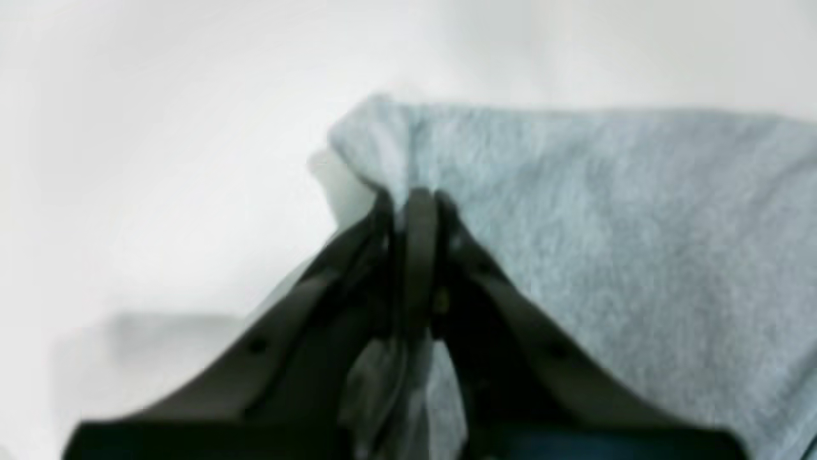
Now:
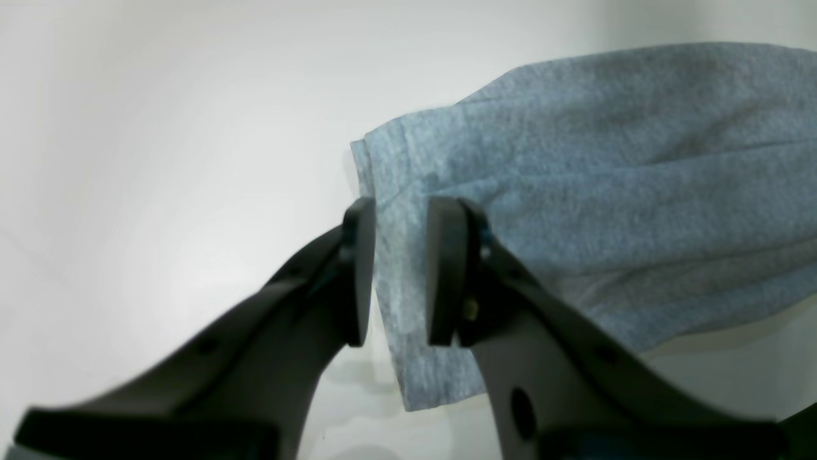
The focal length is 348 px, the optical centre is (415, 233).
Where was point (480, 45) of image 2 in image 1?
out of view
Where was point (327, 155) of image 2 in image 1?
out of view
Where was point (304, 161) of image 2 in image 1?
out of view
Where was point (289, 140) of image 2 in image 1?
out of view
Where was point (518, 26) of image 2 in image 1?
out of view
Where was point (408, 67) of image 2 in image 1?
out of view
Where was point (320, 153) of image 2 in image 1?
out of view
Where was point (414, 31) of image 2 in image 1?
out of view
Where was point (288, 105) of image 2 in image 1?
out of view
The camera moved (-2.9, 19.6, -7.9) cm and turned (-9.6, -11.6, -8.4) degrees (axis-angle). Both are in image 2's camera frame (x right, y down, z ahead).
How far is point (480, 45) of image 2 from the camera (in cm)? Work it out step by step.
In image 1: out of view, so can't triangulate
Depth ≈ 21.0 cm
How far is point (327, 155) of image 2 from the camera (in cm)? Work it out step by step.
In image 1: out of view, so can't triangulate
Depth ≈ 21.4 cm
